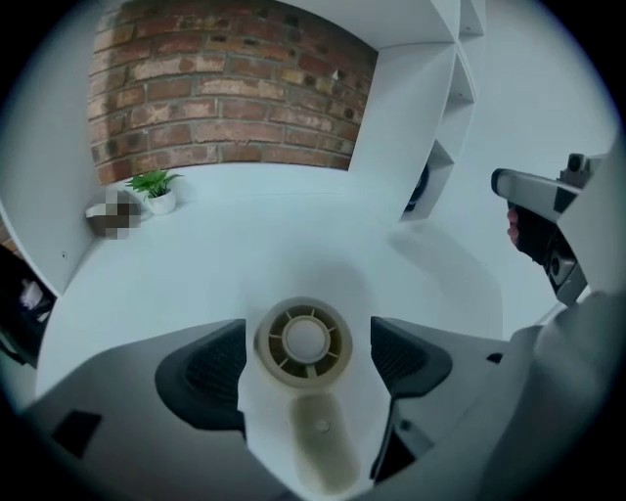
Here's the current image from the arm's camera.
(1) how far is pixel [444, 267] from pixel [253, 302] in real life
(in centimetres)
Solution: 43.7cm
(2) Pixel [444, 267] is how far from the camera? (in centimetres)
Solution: 31.0cm
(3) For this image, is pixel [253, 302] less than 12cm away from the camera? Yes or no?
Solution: No
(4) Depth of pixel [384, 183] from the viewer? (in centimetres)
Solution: 36.8cm
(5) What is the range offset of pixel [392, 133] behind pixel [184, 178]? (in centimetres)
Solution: 5.2cm
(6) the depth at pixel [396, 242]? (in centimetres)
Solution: 33.5cm
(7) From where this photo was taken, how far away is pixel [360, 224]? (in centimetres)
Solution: 35.6cm
